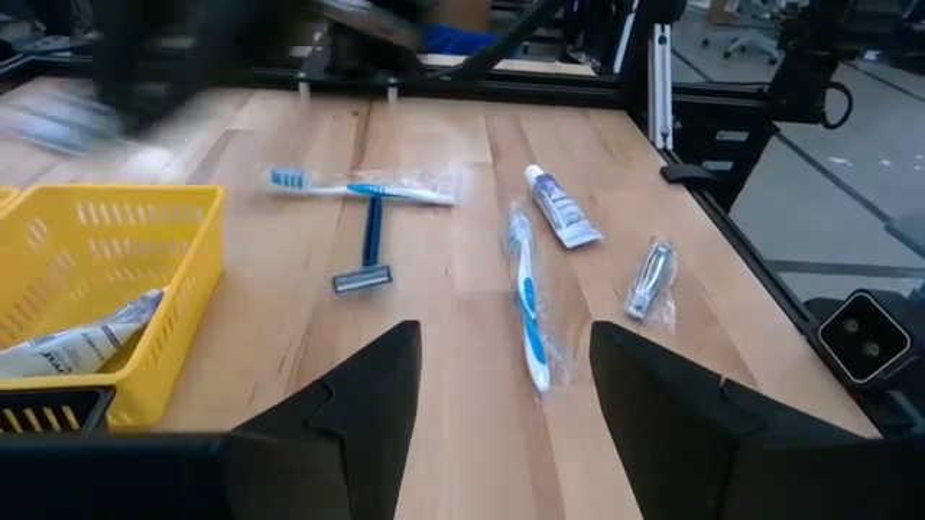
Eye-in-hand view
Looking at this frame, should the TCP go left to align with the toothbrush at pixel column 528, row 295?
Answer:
No
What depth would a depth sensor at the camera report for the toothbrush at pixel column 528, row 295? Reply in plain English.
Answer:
Roughly 31.4 cm from the viewpoint.
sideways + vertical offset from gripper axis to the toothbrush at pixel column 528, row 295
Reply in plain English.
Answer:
You'd move 3.1 cm to the right and 7.1 cm down.
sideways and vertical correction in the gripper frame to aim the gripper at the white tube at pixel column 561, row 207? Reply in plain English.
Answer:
In the tool frame, pointing the fingers straight at the white tube at pixel column 561, row 207 calls for a shift of 6.8 cm to the right and 3.3 cm down.
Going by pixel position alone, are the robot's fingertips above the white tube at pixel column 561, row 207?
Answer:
No.
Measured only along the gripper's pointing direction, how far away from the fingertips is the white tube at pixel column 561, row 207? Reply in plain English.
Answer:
Estimated 28.5 cm.
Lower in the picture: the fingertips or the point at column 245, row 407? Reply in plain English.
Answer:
In the picture, the point at column 245, row 407 appears lower than the fingertips.
